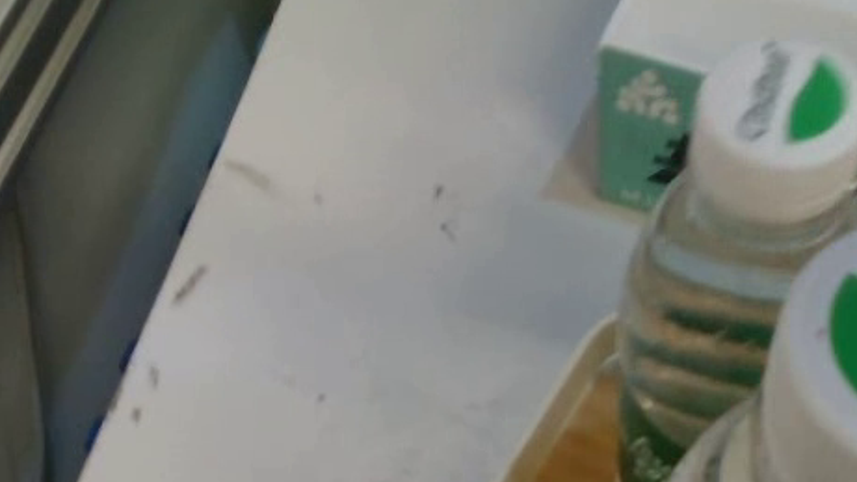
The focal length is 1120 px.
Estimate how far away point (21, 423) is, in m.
0.623
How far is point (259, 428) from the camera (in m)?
0.398
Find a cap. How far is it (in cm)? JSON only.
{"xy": [781, 120], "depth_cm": 20.5}
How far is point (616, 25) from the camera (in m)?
0.378
